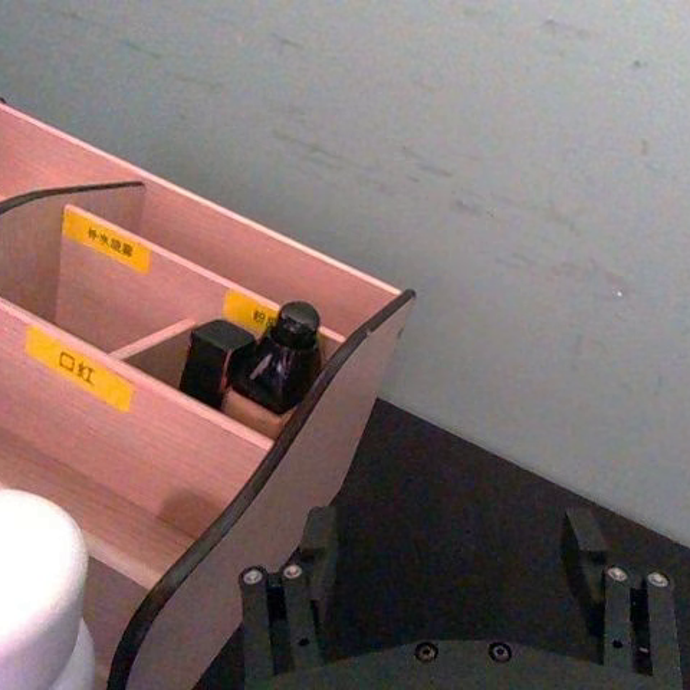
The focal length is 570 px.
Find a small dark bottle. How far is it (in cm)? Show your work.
Position in the image: (279, 373)
Endpoints: (257, 403), (317, 315)
Span in pixels = √((317 - 257)² + (403 - 315)²) = 107 px
True span ≈ 4.1 cm
Depth = focal length × true span / span in pixels = 570 × 4.1 / 107 = 21.8 cm
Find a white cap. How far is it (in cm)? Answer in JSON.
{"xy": [28, 574], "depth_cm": 9.5}
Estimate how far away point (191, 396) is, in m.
0.23
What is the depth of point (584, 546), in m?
0.15
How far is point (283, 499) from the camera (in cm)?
22.5
